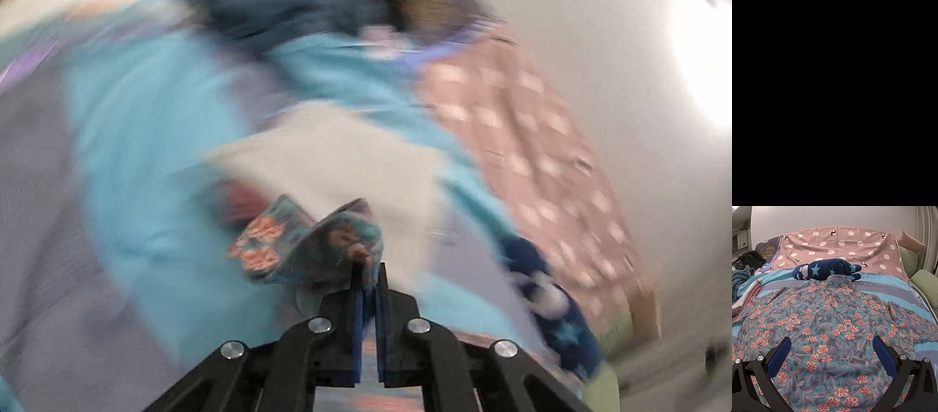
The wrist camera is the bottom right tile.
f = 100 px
What distance is the surface at x=821, y=383 from the camera at? Answer in a sentence.
The photo places the surface at x=821, y=383 at a depth of 4.8 inches.

What distance is the surface at x=789, y=386 from the camera at? Answer in a sentence.
The photo places the surface at x=789, y=386 at a depth of 4.1 inches.

What distance is the surface at x=774, y=329 from the camera at? Answer in a sentence.
The photo places the surface at x=774, y=329 at a depth of 7.7 inches.

What distance is the surface at x=833, y=242 from the camera at? Answer in a sentence.
The photo places the surface at x=833, y=242 at a depth of 34.2 inches.

What distance is the surface at x=857, y=389 from the camera at? Answer in a sentence.
The photo places the surface at x=857, y=389 at a depth of 4.4 inches.

What distance is the surface at x=760, y=349 from the camera at? Answer in a sentence.
The photo places the surface at x=760, y=349 at a depth of 5.6 inches.

From where this photo was taken, how far away is the surface at x=773, y=303? Answer in a sentence.
The photo places the surface at x=773, y=303 at a depth of 10.6 inches.

